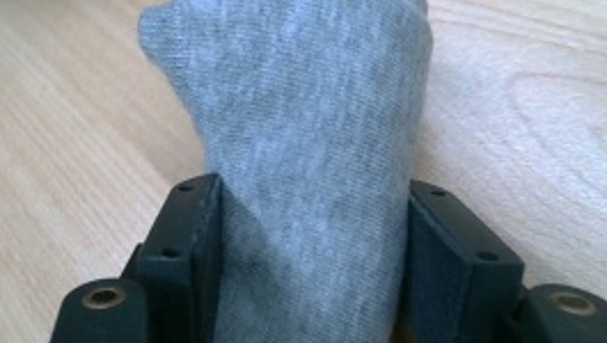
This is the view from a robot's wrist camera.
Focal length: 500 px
Input: What's the range from the camera to the rolled grey sock at 301,202?
Output: Roughly 8.4 centimeters.
Input: Does the camera see the spot at pixel 369,72 at a greater distance than the spot at pixel 562,122? Write 1 for yes and 0 for no.
Output: 0
Input: distance camera the spot at pixel 486,154
Output: Roughly 11.5 centimeters.
Input: which is deeper the spot at pixel 463,245 or the spot at pixel 573,209
Output: The spot at pixel 573,209.
Input: What depth does the camera see the spot at pixel 390,62 at?
Output: Roughly 8.8 centimeters.
Input: How far away does the spot at pixel 207,17 sit from the point where this was shot?
Output: Roughly 9.2 centimeters.
